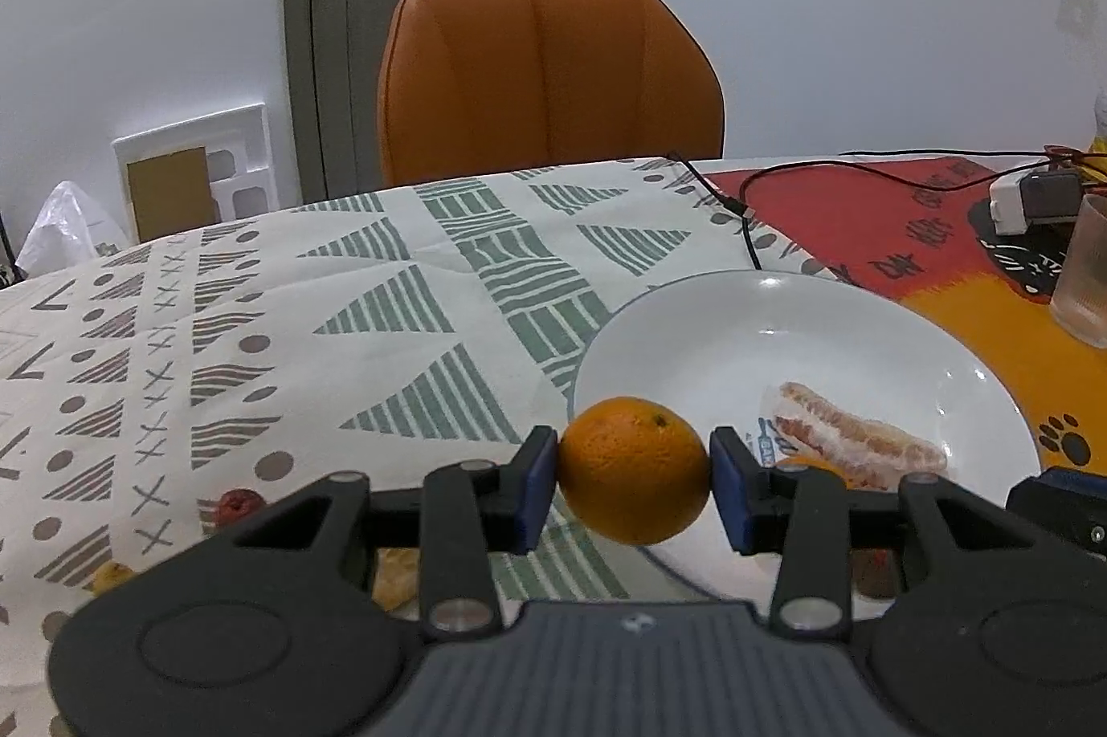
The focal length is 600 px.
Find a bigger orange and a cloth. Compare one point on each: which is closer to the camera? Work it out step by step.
Bigger orange: pixel (631, 463), depth ≈ 13.0 cm
Cloth: pixel (394, 336), depth ≈ 29.7 cm
Compare the depths: 13.0 < 29.7
Closer: bigger orange
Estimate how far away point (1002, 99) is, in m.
0.69
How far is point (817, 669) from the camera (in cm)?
5.0
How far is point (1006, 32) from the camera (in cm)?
65.1
